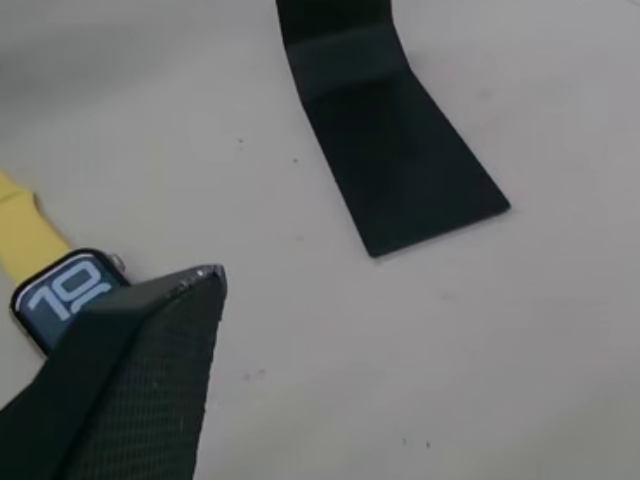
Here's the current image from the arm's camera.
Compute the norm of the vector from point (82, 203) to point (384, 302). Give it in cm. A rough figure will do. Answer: I'd say 13 centimetres.
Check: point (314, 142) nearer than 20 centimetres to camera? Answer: No.
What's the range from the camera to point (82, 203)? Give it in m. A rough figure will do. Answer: 0.27 metres from the camera.
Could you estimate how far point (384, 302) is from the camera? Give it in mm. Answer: It's 224 millimetres away.
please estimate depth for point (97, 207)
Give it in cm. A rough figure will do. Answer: It's roughly 27 centimetres from the lens.
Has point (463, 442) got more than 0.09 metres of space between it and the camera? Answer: Yes.
